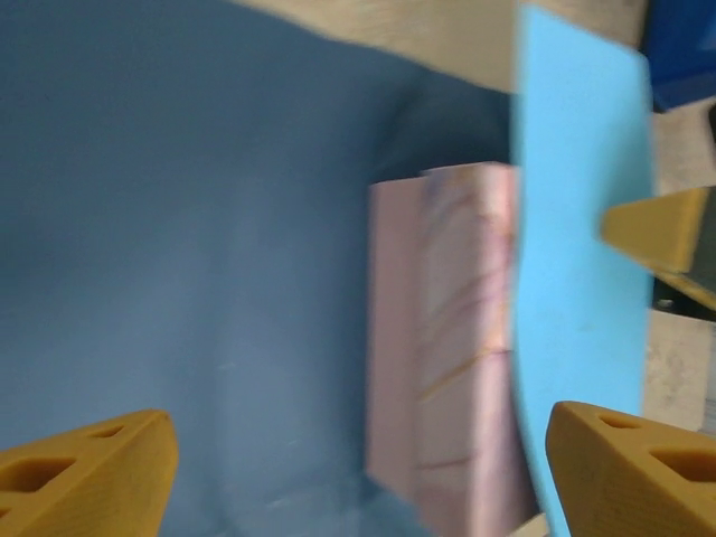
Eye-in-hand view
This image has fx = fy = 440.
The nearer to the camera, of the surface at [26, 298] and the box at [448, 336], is the surface at [26, 298].
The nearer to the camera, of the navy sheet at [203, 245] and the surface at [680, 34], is the navy sheet at [203, 245].
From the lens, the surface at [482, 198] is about 15.5 cm away.
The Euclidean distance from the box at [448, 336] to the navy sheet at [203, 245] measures 10.0 cm.
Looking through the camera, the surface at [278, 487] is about 19.3 cm away.
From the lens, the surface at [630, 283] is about 22.1 cm away.
